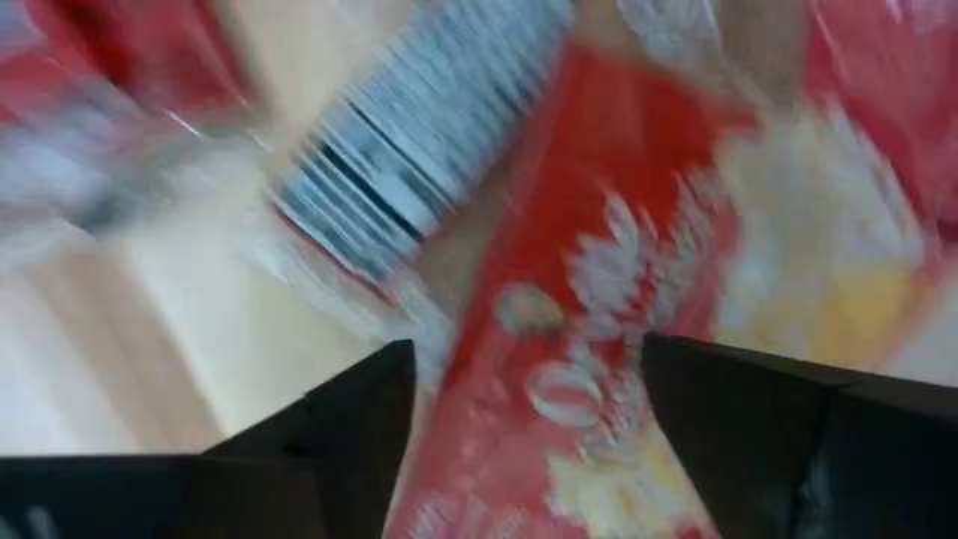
1. Suppose you drive the end effector forward by 7 centimetres. Would you still come up short of the red bag at [600, 300]?
No
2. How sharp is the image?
The image is blurry, with most details and printing smeared.
3. Align with the red bag at [600, 300]: left or right?
Hmm, right.
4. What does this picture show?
A close-up from a gripper's camera shows its two black fingers around a red and yellow plastic packet, with other red packets and a barcode nearby on a pale surface.
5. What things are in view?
Black gripper fingers, shiny red packets, a barcode, a pale surface
